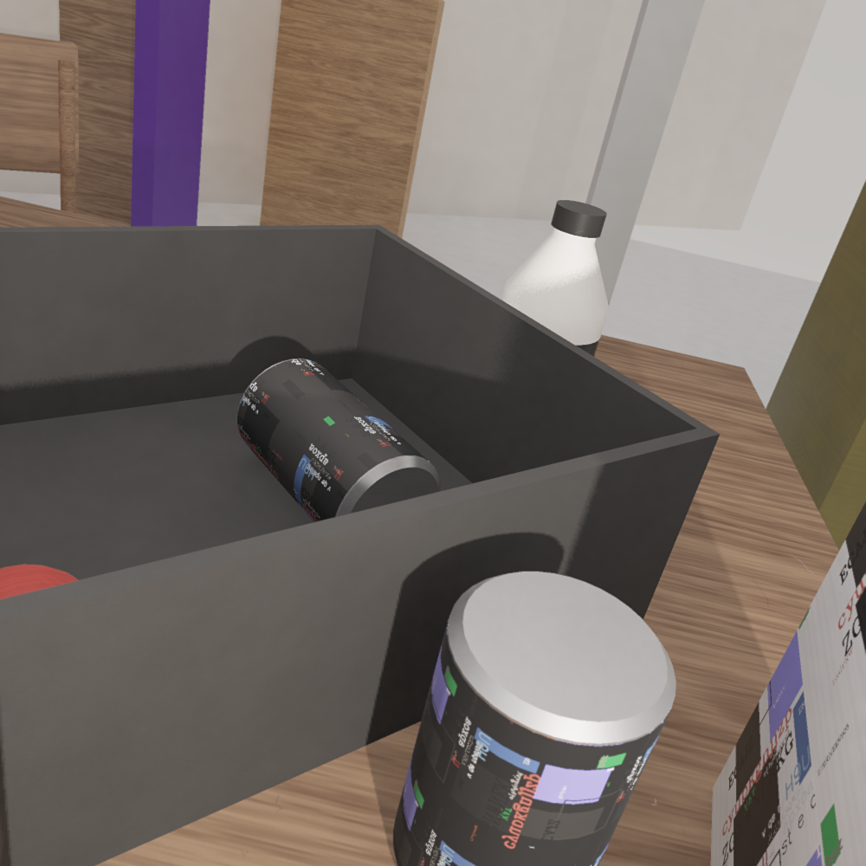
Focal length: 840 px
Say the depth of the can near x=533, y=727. 24cm
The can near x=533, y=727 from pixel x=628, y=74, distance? 163cm
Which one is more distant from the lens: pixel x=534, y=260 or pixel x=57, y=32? pixel x=57, y=32
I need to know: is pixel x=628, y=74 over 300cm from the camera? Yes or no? no
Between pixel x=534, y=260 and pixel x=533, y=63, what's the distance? 405cm
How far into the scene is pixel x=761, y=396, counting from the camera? 301cm
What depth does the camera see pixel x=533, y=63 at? 414cm
